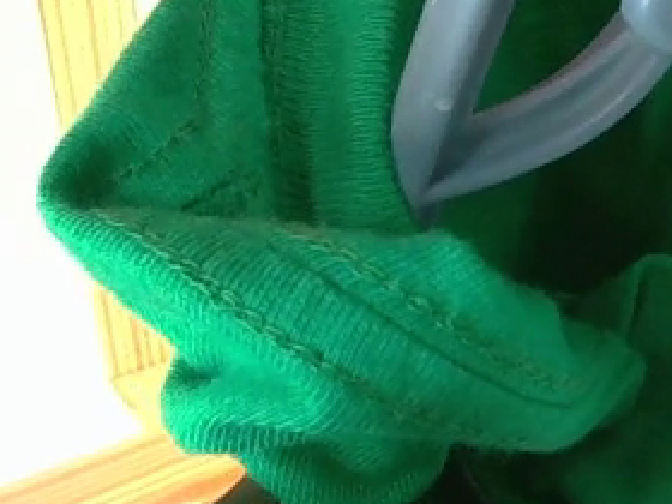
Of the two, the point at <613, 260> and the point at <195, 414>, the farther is the point at <613, 260>.
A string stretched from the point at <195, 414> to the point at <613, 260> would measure 9.0 centimeters.
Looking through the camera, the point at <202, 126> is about 10.4 centimeters away.
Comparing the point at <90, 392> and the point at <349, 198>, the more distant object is the point at <90, 392>.
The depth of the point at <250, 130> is 10.4 centimeters.
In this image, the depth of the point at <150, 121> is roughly 10.3 centimeters.
